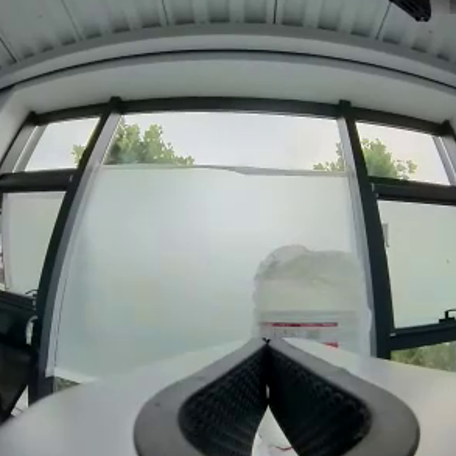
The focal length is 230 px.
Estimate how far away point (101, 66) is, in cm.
125.0
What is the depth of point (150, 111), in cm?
150.8
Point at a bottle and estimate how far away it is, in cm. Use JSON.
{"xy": [308, 285], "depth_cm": 47.2}
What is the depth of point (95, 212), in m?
1.23
